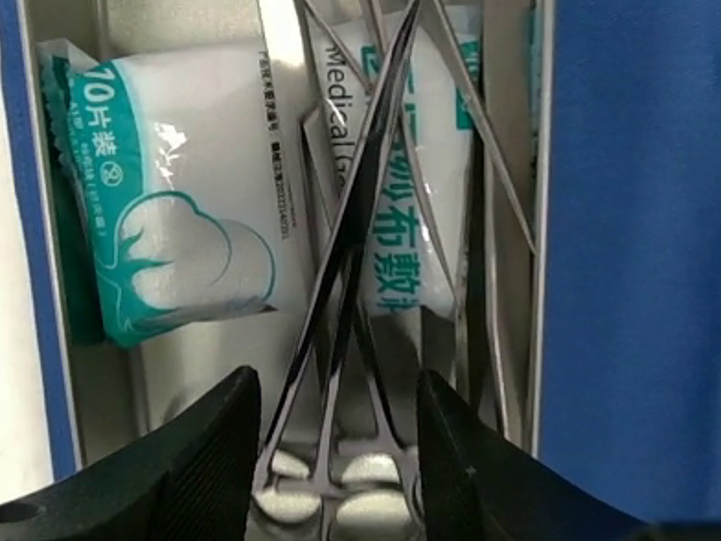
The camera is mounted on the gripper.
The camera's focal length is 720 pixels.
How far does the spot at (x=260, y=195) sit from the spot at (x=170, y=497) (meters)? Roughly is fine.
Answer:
0.06 m.
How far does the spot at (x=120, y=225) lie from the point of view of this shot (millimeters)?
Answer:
132 mm.
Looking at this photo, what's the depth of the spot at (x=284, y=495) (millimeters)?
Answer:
165 mm.
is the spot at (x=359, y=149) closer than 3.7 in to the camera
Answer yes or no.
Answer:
No.
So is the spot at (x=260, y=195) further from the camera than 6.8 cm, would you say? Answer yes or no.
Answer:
Yes.
